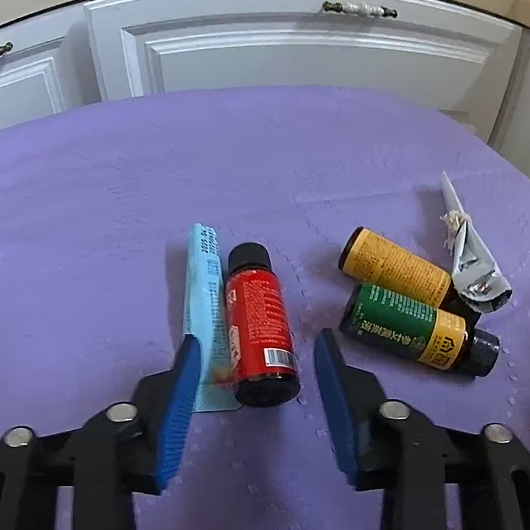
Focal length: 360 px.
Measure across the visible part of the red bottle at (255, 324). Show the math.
Real size ≈ 2.2 cm
Opposite edges: (228, 328), (287, 320)
Size in the image = √((287 - 228)² + (328 - 320)²) = 60 px
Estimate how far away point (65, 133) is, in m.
0.271
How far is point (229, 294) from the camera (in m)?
0.142
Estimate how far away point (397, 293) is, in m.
0.138
